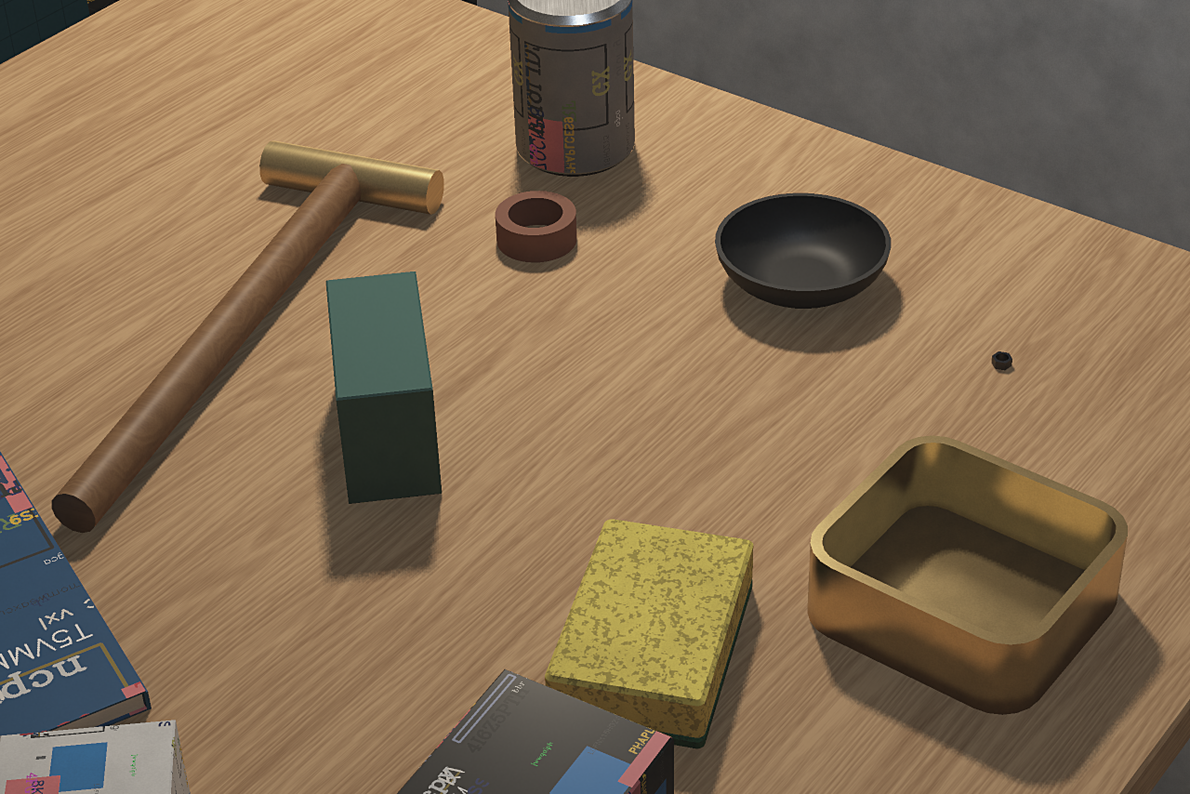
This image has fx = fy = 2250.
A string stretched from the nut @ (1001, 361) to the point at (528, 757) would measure 581mm.
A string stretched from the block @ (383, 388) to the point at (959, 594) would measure 296mm.
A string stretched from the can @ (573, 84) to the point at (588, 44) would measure 27mm.
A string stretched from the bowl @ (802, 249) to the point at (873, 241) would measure 44mm.
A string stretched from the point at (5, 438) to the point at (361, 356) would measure 209mm.
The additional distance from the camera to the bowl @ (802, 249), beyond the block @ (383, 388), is 199mm.
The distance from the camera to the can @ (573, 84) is 1332mm.
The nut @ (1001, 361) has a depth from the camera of 1210mm.
